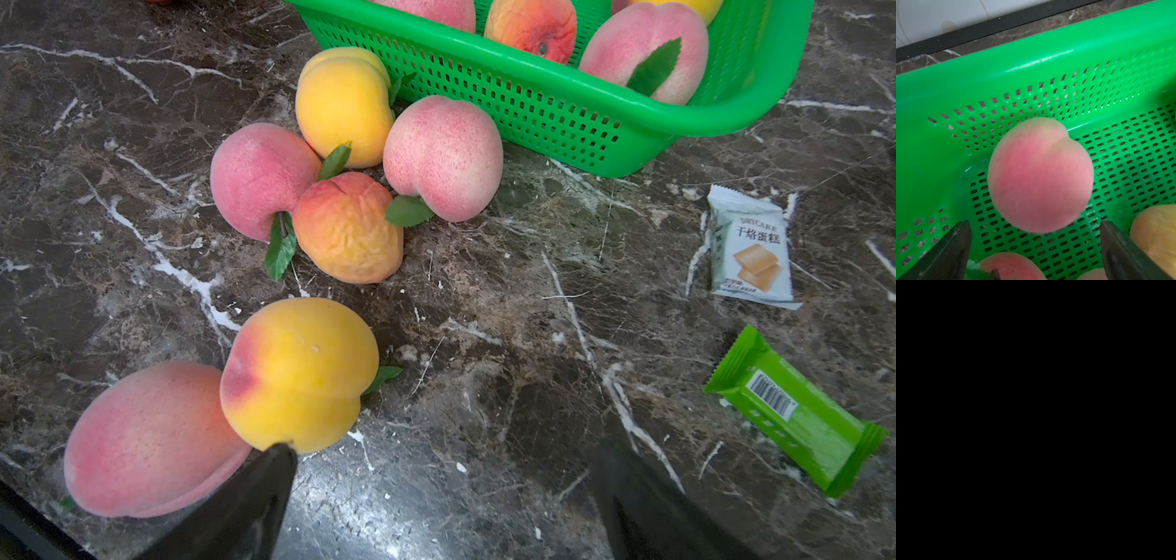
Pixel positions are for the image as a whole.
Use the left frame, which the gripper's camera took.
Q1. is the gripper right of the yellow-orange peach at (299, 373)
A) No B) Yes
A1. B

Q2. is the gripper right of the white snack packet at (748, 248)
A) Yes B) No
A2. B

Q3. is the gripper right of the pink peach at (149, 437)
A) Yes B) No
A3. A

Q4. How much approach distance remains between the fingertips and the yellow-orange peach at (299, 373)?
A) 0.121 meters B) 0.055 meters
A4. B

